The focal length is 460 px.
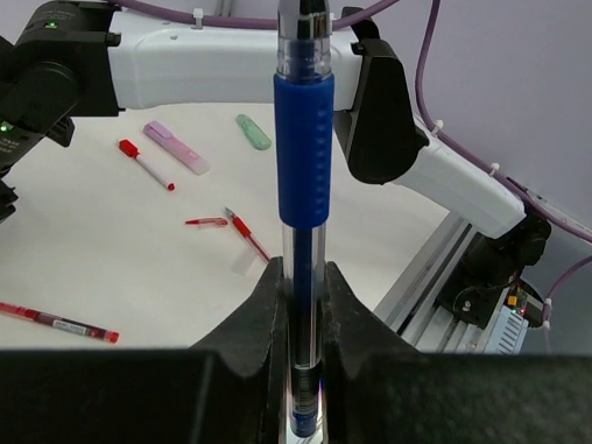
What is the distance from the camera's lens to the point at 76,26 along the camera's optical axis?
0.30m

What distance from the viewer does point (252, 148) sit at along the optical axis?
0.71 meters

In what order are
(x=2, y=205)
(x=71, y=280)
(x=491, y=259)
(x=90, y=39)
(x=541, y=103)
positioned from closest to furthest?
1. (x=90, y=39)
2. (x=2, y=205)
3. (x=71, y=280)
4. (x=491, y=259)
5. (x=541, y=103)

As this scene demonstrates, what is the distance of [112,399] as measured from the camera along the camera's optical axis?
1.30 inches

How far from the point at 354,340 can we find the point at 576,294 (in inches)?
28.30

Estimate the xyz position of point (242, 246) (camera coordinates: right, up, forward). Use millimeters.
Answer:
(-64, -30, 561)

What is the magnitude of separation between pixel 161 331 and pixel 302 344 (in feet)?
1.23

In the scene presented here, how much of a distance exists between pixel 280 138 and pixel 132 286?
44.2cm

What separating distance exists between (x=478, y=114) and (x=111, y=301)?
709mm

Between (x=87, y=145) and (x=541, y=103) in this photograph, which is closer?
(x=87, y=145)

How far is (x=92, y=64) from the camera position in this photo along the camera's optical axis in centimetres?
30.1

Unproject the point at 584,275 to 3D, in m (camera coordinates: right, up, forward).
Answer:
(0.462, -0.086, 0.704)

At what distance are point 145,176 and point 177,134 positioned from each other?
4.30 inches

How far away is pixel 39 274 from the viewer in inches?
18.20

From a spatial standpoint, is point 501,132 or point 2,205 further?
point 501,132

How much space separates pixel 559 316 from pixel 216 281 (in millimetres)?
476

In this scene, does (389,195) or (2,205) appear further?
(389,195)

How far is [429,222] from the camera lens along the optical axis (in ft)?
2.29

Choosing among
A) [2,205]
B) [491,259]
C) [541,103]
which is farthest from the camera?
[541,103]

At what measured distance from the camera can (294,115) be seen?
0.08m

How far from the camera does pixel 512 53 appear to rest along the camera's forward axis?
0.76 meters

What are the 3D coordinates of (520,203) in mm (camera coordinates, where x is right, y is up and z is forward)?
(254, 21, 501)

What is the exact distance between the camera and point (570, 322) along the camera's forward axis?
2.029 ft
